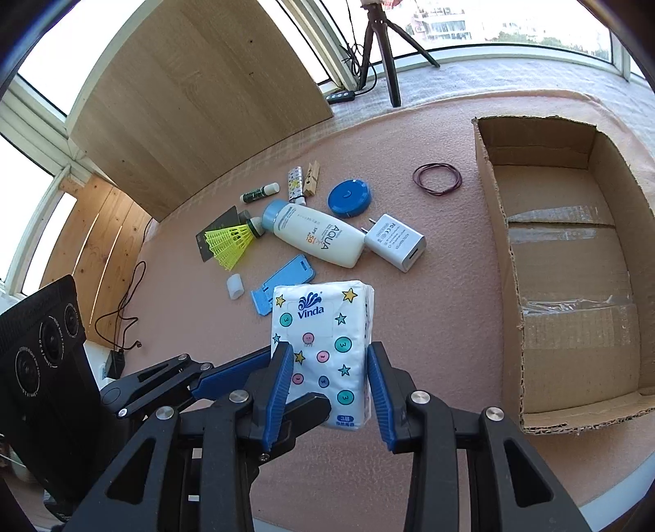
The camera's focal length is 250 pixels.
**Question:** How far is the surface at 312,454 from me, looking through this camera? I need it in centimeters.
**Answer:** 19.7 cm or so.

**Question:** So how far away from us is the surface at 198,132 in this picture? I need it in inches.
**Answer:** Somewhere near 15.2 in.

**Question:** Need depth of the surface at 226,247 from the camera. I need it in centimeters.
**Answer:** Maybe 30.4 cm.

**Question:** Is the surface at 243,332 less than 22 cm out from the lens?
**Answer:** no

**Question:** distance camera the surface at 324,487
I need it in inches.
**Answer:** Around 7.0 in.

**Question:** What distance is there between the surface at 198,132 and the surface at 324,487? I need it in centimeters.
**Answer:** It comes to 58.8 cm.

